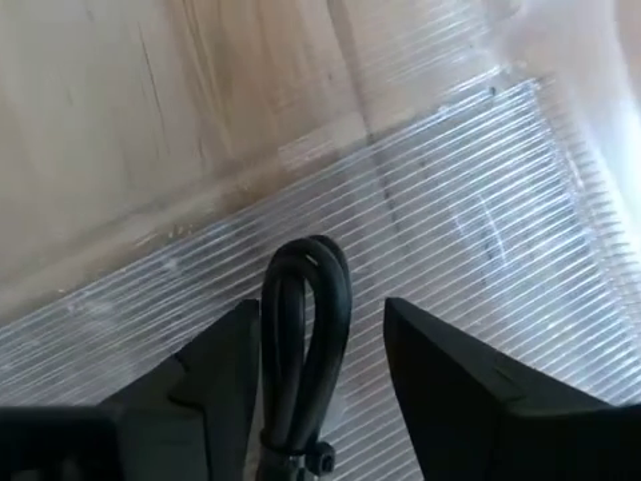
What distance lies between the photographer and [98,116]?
0.109 metres

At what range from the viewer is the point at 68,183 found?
0.108 m

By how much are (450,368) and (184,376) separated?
43mm

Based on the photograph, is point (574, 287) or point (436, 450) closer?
point (436, 450)

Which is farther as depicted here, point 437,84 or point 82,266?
point 437,84

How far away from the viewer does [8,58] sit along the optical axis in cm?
10.4

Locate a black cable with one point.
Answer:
(303,328)

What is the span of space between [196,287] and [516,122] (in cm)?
10.7

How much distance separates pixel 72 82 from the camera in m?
0.107

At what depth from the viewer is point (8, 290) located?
0.344 ft

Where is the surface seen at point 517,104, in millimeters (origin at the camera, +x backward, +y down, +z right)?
(-136, -41, 60)

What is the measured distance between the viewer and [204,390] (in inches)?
2.36

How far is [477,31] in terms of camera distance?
0.436ft

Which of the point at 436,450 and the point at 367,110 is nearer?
the point at 436,450

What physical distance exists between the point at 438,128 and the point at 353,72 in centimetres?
3.0

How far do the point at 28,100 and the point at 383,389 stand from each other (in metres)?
0.126

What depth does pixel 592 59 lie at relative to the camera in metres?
0.142

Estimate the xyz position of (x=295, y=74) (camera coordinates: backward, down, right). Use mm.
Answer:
(-121, -47, -7)
